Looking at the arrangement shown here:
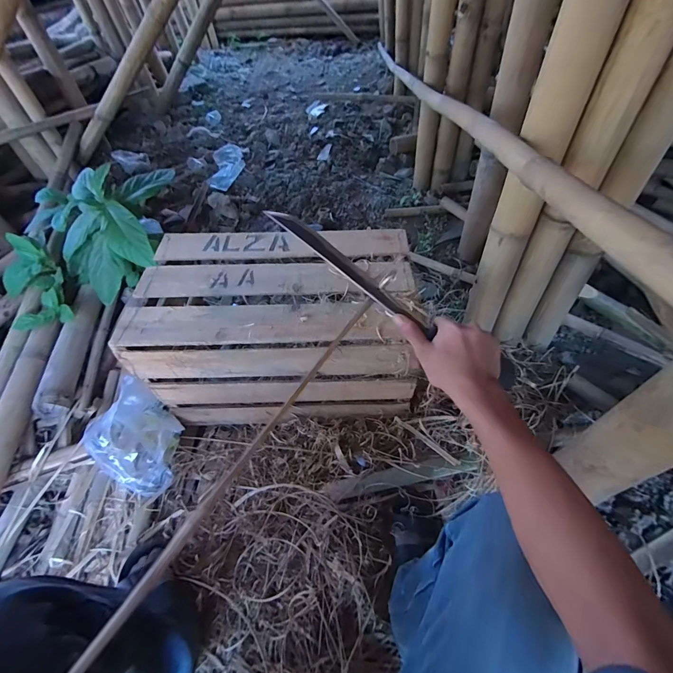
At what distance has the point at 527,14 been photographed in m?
0.78

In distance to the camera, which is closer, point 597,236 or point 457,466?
point 597,236

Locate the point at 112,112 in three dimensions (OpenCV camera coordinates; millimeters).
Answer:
(-965, -965, 1446)

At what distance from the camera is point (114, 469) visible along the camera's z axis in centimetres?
76.7

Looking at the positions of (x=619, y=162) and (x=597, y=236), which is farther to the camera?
(x=619, y=162)

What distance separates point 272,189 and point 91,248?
2.888 feet

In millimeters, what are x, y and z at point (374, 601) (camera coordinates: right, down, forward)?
(74, 516, 655)

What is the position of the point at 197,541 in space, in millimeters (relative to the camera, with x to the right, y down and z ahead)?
(-297, 438, 719)

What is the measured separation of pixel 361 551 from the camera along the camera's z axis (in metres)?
0.67

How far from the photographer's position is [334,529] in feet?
2.31

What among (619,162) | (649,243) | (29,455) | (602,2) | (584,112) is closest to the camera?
(649,243)

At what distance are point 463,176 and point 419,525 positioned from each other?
1.45 meters

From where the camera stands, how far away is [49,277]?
1.08 metres

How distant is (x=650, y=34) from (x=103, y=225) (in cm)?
121.6

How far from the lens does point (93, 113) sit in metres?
1.49

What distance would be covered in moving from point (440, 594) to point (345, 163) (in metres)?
1.83

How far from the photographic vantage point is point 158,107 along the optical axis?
2.11 metres

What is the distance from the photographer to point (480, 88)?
1.27m

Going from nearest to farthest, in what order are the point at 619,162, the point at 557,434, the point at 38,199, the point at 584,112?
the point at 584,112 < the point at 619,162 < the point at 557,434 < the point at 38,199

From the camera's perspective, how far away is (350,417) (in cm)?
83.6

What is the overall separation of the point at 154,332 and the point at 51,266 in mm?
750

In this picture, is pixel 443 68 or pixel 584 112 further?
pixel 443 68

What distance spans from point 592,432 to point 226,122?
2.50 m
